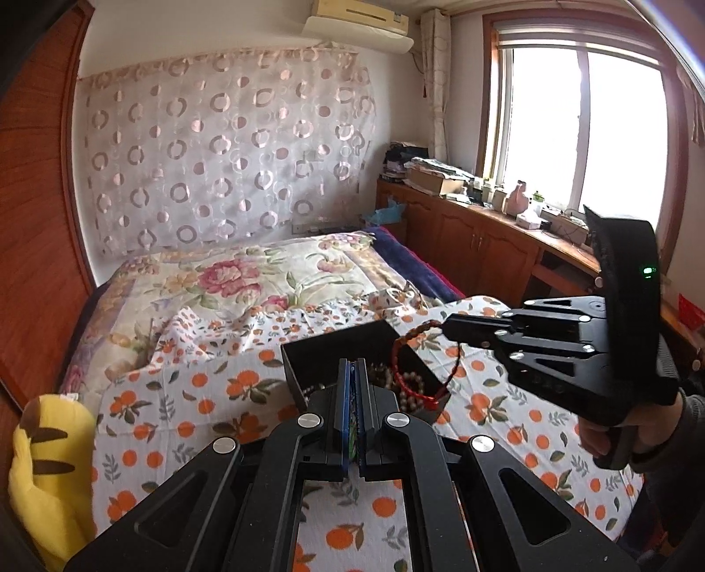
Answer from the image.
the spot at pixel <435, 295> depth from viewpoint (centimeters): 101.6
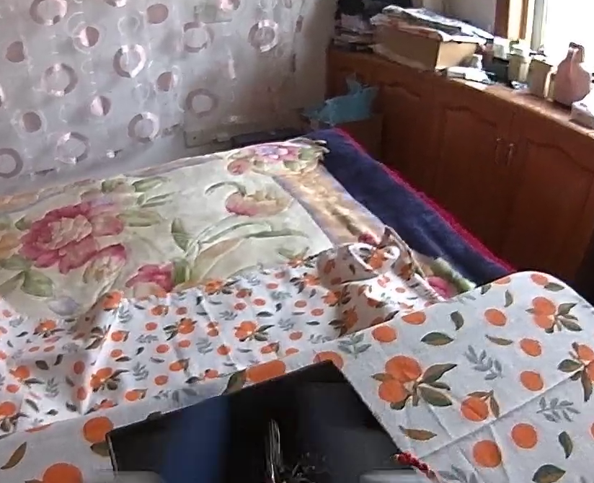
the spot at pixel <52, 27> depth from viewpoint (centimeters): 146.2
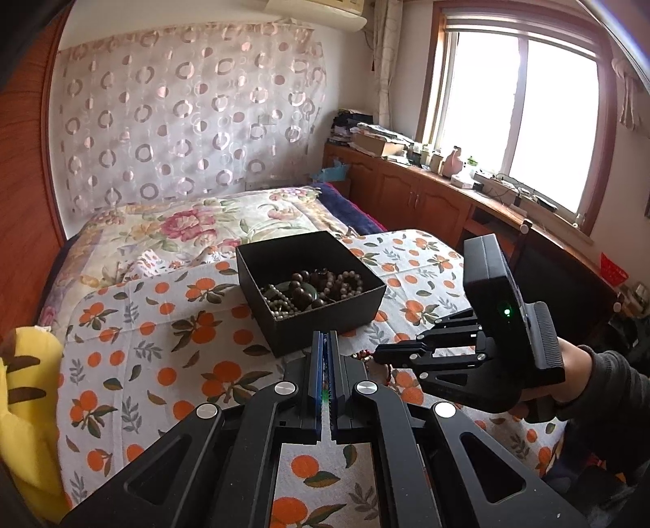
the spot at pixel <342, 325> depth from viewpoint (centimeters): 25.9
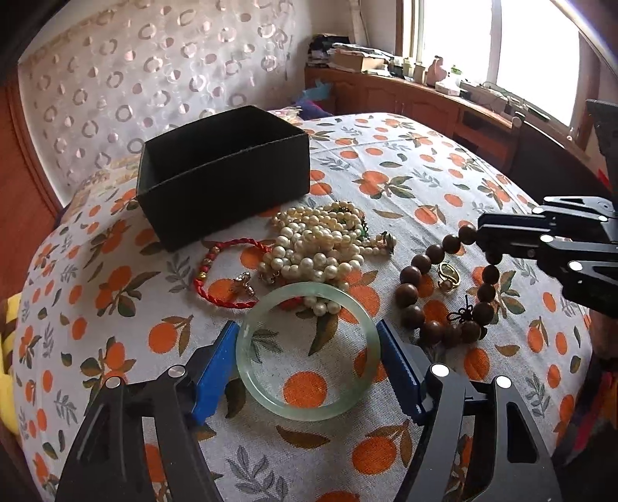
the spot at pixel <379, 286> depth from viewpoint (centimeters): 14.1
